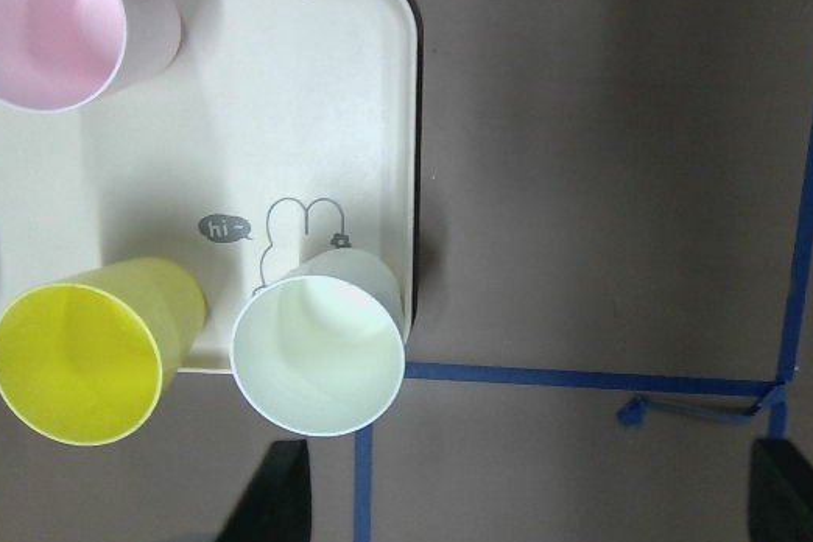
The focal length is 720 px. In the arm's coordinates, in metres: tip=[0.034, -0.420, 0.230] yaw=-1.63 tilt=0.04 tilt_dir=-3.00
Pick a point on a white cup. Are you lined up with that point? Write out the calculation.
White cup: at (318, 338)
Where the gripper would land: (502, 231)
Offset right in the image: about -0.103 m
Offset up in the image: about -0.056 m
Image right, in the arm's axes = (cos(yaw), sin(yaw)) = (cos(-1.63), sin(-1.63)) = (-0.059, -0.998)
Image up, in the arm's axes = (-sin(yaw), cos(yaw)) = (0.998, -0.059)
Move = offset right * image right + offset up * image up = -0.103 * (-0.059, -0.998) + (-0.056) * (0.998, -0.059) = (-0.050, 0.106) m
New position = tip + move = (0.034, -0.420) + (-0.050, 0.106) = (-0.016, -0.314) m
Distance to move = sqrt((-0.050)^2 + 0.106^2) = 0.117 m
Lined up (within 0.02 m)? 0.117 >= 0.02, so no
